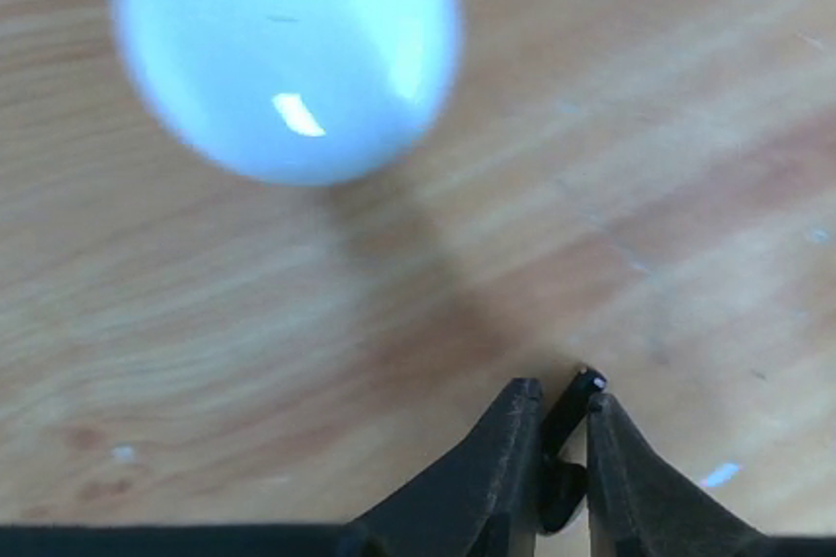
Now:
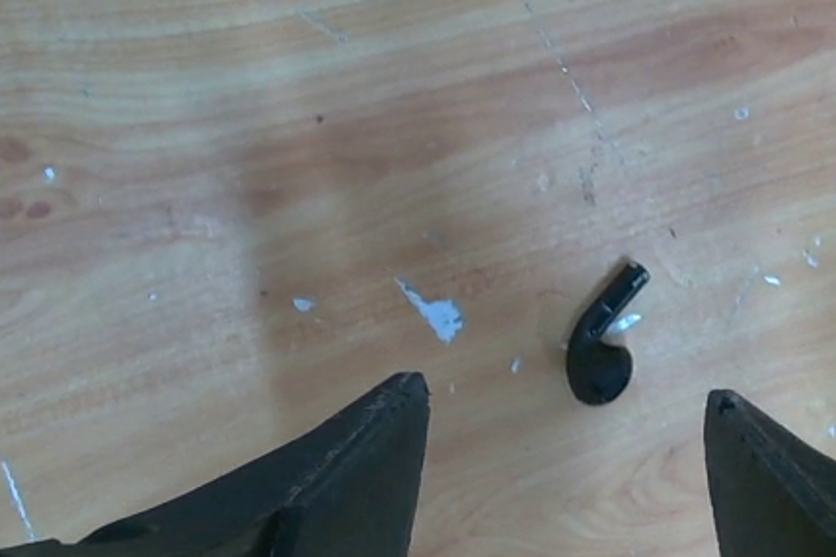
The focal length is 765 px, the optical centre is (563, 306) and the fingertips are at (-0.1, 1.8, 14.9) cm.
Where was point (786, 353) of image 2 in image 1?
out of view
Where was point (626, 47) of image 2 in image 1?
[675, 199]
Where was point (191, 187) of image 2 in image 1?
[255, 437]
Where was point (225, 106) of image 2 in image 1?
[269, 354]
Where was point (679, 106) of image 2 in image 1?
[744, 244]
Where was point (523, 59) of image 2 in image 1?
[563, 238]
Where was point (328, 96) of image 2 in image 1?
[366, 322]
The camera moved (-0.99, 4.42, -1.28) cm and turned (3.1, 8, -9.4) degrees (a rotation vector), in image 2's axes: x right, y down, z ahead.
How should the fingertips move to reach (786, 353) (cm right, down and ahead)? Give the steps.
Same point in image 1: out of view, so can't triangulate
Depth ~ 18.7 cm
Right of the camera = (x - centre x) * depth / focal length = (786 - 563) * 18.7 / 765 = 5.5 cm
Down from the camera = (y - centre y) * depth / focal length = (353 - 306) * 18.7 / 765 = 1.1 cm
From the fingertips = (right, down, depth) - fingertips = (5.5, 1.1, 18.7) - (-0.1, 1.8, 14.9) = (5.6, -0.7, 3.8) cm
Between the fingers? no
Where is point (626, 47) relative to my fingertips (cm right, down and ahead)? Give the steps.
Same point in image 1: (675, 199)
Lens distortion: small
Corrected for the turn = (675, 199) rotated by (-3.1, -8, 9.4) degrees = (580, 253)
Disparity in y = 253 - 47 = 206 px
Pixels from centre = 253 - 306 = -53 px
Depth = (focal length * move down - pixels from centre * move ahead) / disparity = (765 * 4.42 - (-53) * (-1.28)) / 206 = (3381.3 - 67.84) / 206 = 3313.46 / 206 = 16.1 cm
Right of the camera = (x - centre x) * depth / focal length = (626 - 563) * 16.1 / 765 = 1.3 cm
Down from the camera = (y - centre y) * depth / focal length = (47 - 306) * 16.1 / 765 = -5.5 cm
From the fingertips = (right, down, depth) - fingertips = (1.3, -5.5, 16.1) - (-0.1, 1.8, 14.9) = (1.4, -7.3, 1.2) cm
Between the fingers? no
